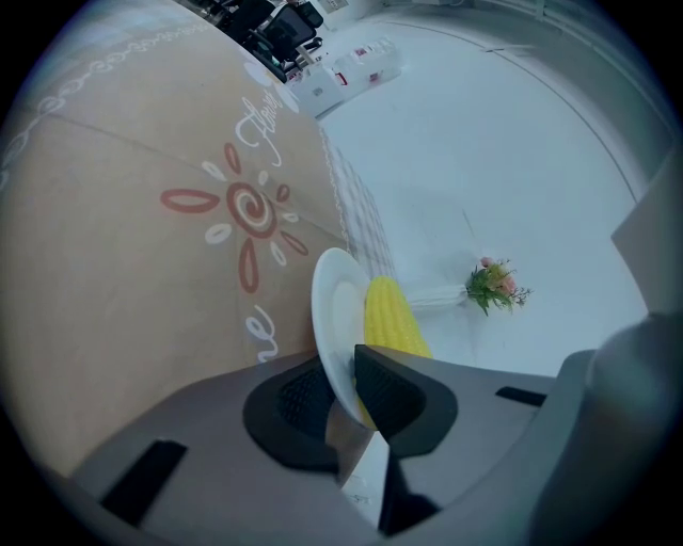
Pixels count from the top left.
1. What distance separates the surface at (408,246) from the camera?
57.1cm.
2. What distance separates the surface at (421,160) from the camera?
57.5cm.
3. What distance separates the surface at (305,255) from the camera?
14.7cm.
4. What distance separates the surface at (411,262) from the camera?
56.0cm.
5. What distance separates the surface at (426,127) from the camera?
57.0cm.
